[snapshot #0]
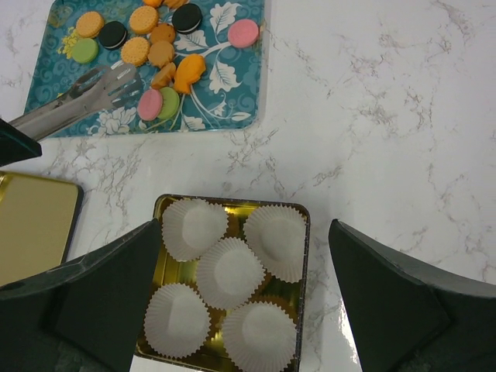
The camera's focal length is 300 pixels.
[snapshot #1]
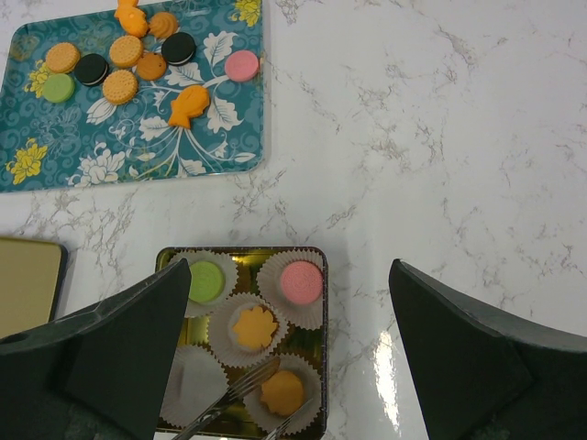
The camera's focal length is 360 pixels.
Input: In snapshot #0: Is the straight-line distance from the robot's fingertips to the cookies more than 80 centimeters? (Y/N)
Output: N.
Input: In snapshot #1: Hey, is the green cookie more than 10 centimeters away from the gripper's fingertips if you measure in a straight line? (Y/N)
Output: Y.
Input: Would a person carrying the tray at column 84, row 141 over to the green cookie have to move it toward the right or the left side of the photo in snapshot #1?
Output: right
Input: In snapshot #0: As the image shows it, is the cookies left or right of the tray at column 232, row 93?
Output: left
